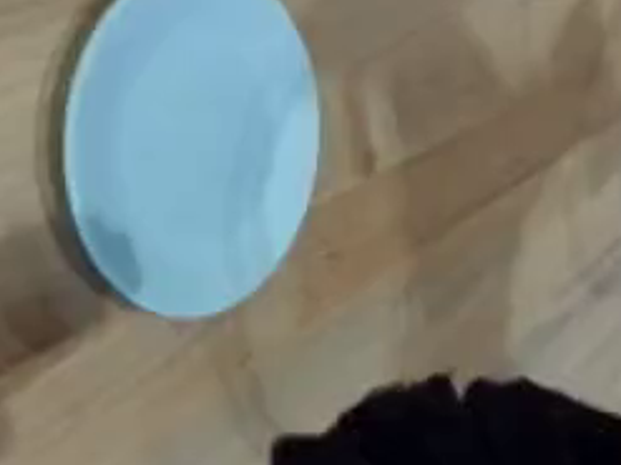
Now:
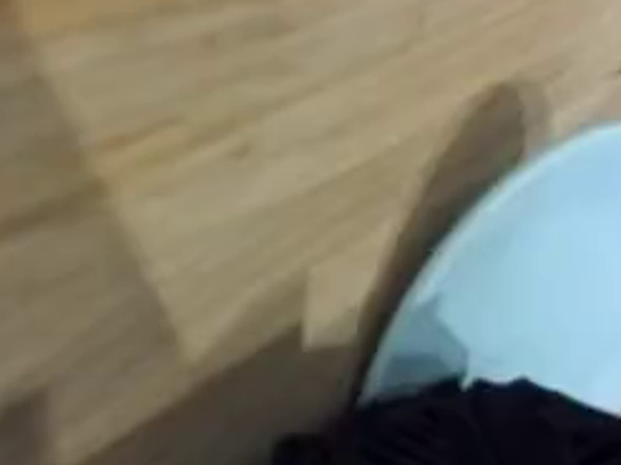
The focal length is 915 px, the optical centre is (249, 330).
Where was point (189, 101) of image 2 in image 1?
out of view
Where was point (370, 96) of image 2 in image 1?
out of view
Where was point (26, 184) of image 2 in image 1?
out of view
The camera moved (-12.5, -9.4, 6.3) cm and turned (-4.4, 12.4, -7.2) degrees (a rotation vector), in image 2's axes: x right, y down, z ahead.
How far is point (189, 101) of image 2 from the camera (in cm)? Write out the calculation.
In image 1: out of view, so can't triangulate
Estimated depth: about 10.9 cm
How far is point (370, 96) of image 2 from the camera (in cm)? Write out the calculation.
In image 1: out of view, so can't triangulate
Estimated depth: about 14.8 cm
